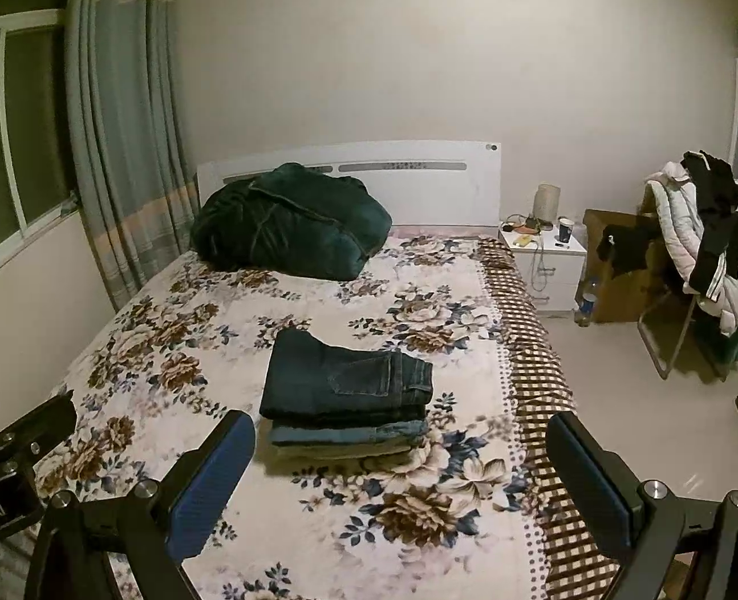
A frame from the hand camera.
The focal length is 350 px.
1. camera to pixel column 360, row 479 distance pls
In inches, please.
I'd say 29.2 inches.
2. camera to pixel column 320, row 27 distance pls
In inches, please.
I'd say 60.6 inches.
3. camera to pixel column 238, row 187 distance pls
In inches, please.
I'd say 71.7 inches.
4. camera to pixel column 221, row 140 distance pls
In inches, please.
I'd say 77.6 inches.
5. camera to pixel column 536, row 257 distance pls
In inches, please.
I'd say 66.4 inches.
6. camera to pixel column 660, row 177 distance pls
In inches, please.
I'd say 49.8 inches.
